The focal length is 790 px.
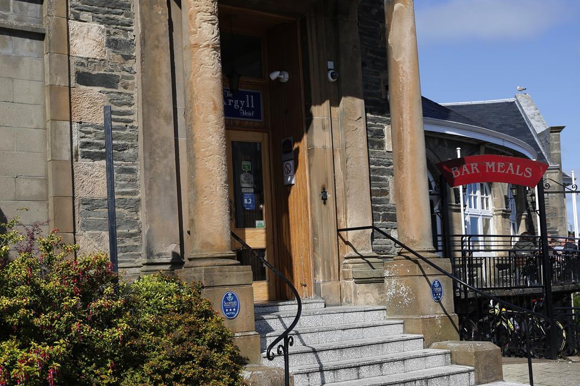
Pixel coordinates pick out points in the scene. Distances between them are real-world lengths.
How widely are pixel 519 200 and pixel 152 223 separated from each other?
1975 cm

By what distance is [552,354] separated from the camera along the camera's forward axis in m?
12.6

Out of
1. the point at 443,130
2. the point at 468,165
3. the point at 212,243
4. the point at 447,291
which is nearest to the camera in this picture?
the point at 212,243

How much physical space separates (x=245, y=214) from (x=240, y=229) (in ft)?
0.76

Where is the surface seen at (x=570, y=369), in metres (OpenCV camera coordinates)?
(4.14, 2.61, 11.63)

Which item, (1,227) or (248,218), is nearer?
(1,227)

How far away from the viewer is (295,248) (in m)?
10.7

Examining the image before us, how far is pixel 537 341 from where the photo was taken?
13150 millimetres

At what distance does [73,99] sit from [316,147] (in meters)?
3.37

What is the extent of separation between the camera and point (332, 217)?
419 inches

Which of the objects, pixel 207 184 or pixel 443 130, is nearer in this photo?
pixel 207 184

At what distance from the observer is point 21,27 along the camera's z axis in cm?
857

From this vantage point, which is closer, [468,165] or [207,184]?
[207,184]

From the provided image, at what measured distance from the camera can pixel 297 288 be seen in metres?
10.6

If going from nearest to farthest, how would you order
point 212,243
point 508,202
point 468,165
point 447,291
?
point 212,243
point 447,291
point 468,165
point 508,202

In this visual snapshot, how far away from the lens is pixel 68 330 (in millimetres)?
6561

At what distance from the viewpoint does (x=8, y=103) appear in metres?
8.46

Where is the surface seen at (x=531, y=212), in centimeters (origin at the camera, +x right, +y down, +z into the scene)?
(811, 67, 2663)

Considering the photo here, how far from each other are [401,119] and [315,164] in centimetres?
131

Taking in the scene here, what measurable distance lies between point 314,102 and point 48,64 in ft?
12.0

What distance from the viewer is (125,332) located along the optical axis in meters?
6.81

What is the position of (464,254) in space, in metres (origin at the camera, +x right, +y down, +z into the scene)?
(2.71, 0.97, 12.31)

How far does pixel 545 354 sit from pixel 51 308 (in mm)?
8939
